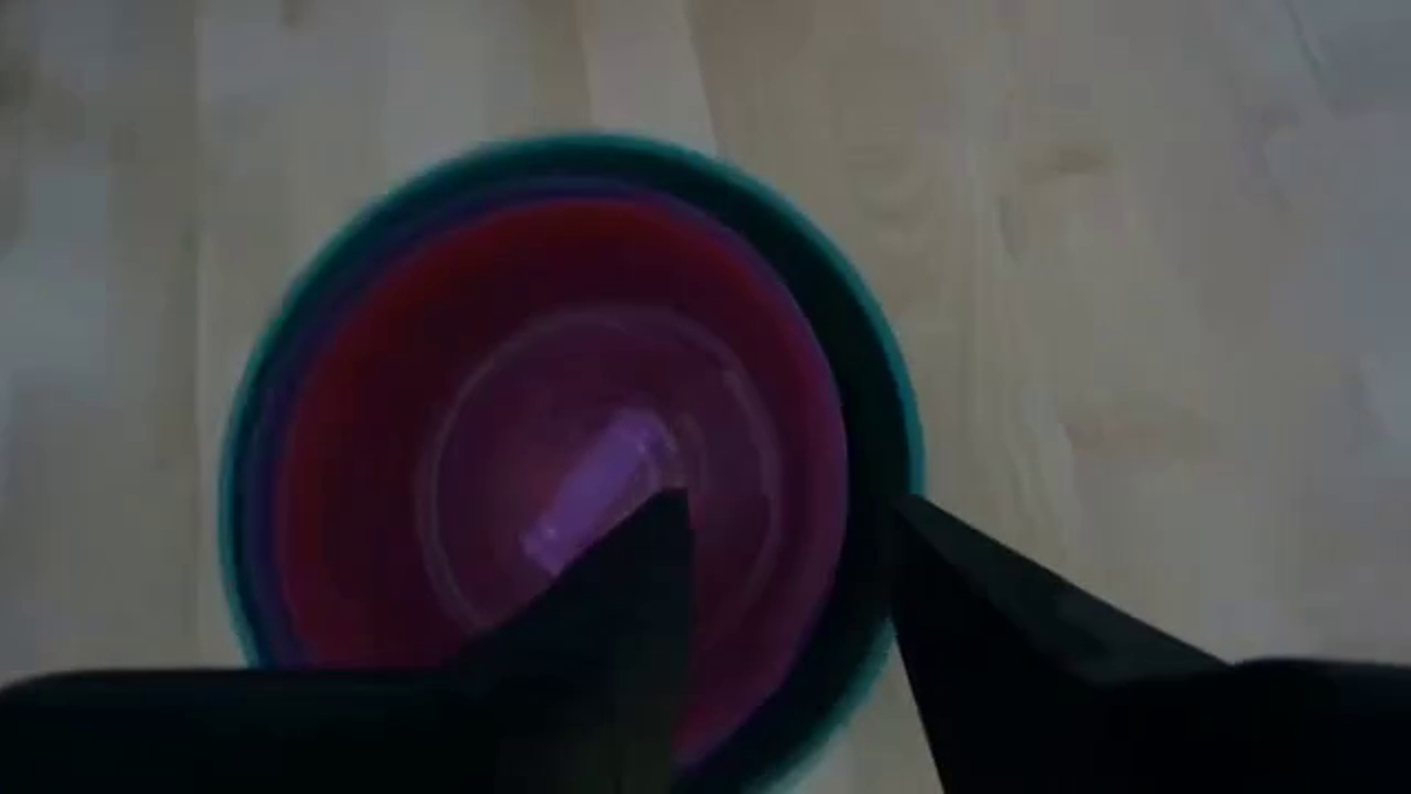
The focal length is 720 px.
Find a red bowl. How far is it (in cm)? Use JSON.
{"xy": [576, 362], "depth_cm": 18.3}
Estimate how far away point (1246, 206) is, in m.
0.232
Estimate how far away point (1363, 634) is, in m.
0.200
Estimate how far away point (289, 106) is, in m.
0.311
